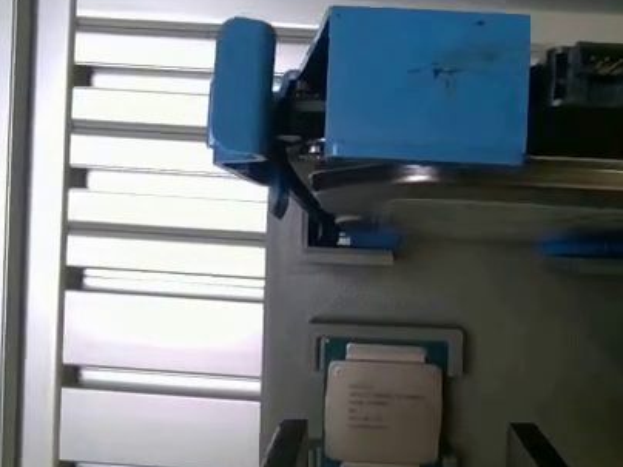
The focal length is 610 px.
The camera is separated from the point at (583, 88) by 8.1 cm.
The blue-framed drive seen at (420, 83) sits 7.7 cm from the camera.
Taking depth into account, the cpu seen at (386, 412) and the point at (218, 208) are 10.2 cm apart.
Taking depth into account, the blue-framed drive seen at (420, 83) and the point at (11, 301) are 22.6 cm apart.
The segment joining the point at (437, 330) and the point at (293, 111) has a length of 15.2 cm.
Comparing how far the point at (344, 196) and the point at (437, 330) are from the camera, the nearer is the point at (344, 196).
